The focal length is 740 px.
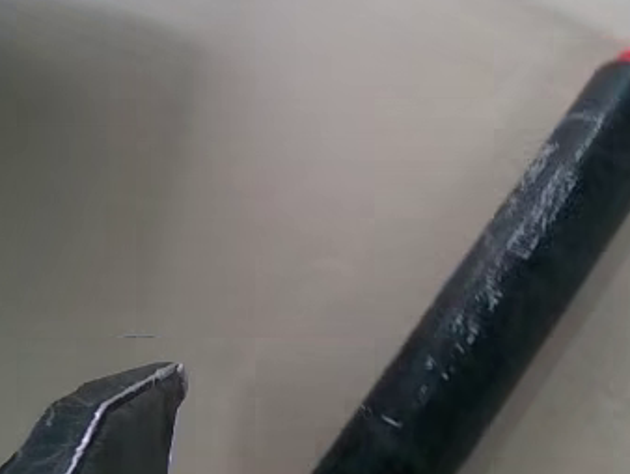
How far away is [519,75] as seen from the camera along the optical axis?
0.14 m

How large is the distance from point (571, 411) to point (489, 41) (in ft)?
0.24

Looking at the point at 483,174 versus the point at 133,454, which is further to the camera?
the point at 483,174

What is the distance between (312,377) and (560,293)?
0.143 ft

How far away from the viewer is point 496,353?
11.1 cm

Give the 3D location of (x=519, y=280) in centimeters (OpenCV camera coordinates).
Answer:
(3.2, 0.7, 11.5)

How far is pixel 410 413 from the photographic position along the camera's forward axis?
0.11 meters

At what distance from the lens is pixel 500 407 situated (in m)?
0.11

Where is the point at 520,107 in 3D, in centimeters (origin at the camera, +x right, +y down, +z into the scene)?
(3.9, -2.5, 14.0)

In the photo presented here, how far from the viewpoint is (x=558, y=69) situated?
14.2 cm

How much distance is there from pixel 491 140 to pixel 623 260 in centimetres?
3.3

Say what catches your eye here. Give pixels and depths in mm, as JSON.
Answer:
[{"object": "red marker", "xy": [479, 357], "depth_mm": 111}]

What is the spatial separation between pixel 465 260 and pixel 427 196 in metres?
0.02

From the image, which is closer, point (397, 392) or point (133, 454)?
point (133, 454)

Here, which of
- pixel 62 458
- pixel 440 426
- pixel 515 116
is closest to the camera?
pixel 62 458

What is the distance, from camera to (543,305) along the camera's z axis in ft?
0.38

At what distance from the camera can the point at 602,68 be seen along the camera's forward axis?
0.435 ft

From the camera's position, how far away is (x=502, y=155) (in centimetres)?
13.7
